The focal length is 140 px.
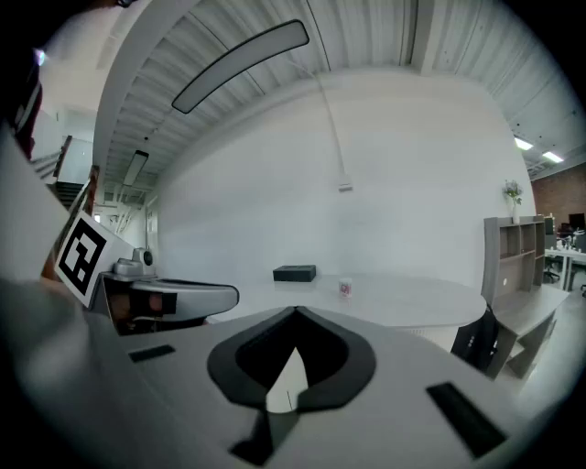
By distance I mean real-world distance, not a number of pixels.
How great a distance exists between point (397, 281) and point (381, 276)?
120 mm

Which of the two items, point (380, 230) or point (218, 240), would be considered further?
point (218, 240)

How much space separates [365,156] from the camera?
0.750 m

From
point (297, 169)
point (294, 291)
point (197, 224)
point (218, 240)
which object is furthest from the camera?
point (197, 224)

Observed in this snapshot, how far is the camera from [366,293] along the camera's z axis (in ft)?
1.685

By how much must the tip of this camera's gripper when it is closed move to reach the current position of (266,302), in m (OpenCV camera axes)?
(-0.108, 0.219, 0.427)

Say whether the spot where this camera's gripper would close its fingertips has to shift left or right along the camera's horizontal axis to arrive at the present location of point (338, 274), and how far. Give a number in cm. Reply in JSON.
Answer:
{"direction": "right", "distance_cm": 28.1}

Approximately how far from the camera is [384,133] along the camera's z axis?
2.276 feet

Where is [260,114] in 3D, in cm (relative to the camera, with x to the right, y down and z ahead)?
(-32.4, -116.4, 103.6)

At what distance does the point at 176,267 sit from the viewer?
1.562 m

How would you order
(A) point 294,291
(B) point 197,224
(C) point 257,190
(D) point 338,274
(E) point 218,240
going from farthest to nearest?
1. (B) point 197,224
2. (E) point 218,240
3. (C) point 257,190
4. (D) point 338,274
5. (A) point 294,291

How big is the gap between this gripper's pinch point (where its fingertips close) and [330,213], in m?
0.798

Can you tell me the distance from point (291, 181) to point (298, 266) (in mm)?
581

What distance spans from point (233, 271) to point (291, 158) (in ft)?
3.416

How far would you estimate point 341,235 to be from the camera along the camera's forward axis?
823 mm

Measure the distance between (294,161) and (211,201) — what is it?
2.931 ft

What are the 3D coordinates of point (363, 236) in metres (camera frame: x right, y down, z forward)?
(0.413, -0.001, 0.775)

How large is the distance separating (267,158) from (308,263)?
0.864 m

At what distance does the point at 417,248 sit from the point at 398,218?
213mm

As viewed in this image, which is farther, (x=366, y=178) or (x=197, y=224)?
(x=197, y=224)

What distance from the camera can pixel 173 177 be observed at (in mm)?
1594

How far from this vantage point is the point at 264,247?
1.018 meters

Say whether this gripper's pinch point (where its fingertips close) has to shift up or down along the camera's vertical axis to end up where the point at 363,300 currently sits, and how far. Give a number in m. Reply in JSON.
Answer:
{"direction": "down", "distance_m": 0.185}

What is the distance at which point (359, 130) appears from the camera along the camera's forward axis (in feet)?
2.469

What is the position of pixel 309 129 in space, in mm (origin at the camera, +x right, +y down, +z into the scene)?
(107, -802, 880)

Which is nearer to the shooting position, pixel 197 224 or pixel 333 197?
pixel 333 197

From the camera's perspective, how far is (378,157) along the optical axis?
722mm
